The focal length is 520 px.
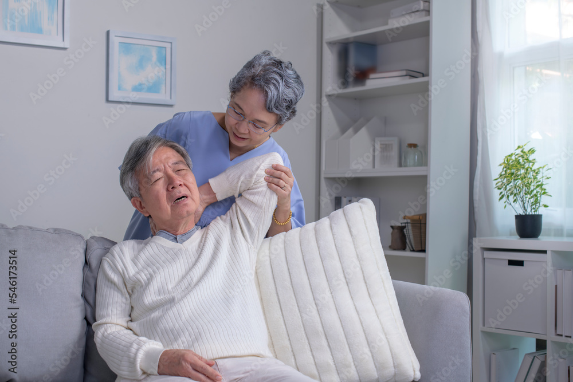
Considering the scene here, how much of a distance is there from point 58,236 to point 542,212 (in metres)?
2.36

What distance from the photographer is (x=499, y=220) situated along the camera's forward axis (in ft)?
9.51

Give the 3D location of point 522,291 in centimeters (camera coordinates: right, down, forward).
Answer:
(111, 47, 246)

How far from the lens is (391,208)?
3375mm

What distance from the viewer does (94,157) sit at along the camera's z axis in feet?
8.93

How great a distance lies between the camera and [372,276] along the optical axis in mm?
1621

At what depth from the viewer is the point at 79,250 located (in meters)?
1.59

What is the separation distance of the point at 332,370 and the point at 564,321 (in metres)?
1.36

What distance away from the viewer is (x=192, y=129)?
1887mm

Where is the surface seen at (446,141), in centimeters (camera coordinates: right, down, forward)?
(87, -27, 284)

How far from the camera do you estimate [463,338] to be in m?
1.63

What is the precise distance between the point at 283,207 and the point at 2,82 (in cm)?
164

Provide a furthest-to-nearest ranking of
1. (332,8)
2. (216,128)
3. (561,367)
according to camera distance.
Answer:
(332,8)
(561,367)
(216,128)

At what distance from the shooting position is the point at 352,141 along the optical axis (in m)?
3.22

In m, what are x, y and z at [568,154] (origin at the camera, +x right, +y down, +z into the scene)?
(1.45, -0.19, 2.70)

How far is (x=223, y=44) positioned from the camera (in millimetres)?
3141

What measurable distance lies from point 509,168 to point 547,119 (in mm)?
402

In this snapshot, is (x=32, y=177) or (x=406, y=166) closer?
(x=32, y=177)

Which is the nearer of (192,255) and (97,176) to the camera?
(192,255)

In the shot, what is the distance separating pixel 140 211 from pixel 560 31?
7.58 ft

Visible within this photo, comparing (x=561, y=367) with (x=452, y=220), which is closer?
(x=561, y=367)

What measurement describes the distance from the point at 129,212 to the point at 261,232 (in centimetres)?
145

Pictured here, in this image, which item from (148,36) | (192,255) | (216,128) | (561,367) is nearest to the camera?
(192,255)
